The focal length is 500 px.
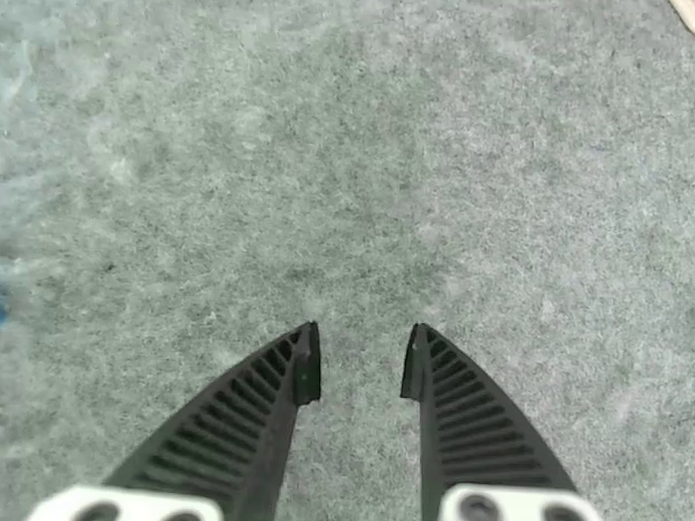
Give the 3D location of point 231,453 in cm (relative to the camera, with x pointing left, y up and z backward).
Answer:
(2.0, -3.3, -8.7)

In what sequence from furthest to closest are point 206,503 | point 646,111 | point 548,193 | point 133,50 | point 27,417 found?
point 646,111 → point 548,193 → point 133,50 → point 27,417 → point 206,503

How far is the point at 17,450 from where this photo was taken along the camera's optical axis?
0.15m

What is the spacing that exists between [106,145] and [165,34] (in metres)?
0.05

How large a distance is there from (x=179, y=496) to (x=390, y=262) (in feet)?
0.43

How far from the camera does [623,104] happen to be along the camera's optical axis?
0.781 ft

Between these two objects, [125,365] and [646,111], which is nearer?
[125,365]

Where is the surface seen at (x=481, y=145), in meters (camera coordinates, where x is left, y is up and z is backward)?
(-0.057, 0.049, -0.214)

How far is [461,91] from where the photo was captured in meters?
0.22

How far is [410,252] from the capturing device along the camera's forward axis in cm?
19.7

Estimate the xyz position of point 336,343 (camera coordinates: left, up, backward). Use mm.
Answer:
(4, -30, -183)

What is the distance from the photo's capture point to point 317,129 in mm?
198

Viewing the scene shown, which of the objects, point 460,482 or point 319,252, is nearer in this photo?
point 460,482

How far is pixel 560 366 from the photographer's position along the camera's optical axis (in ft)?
0.66

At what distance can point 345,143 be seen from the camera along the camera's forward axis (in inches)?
7.87

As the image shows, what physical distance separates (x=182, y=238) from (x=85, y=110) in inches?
2.20

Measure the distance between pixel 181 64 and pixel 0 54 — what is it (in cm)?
6.0

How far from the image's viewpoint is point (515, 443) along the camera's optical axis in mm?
90

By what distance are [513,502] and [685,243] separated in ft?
0.68

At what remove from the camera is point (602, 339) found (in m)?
0.21

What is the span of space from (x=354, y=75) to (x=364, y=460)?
14.9 centimetres

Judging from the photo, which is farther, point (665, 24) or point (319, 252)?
point (665, 24)

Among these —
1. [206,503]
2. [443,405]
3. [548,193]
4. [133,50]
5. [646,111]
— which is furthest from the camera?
[646,111]
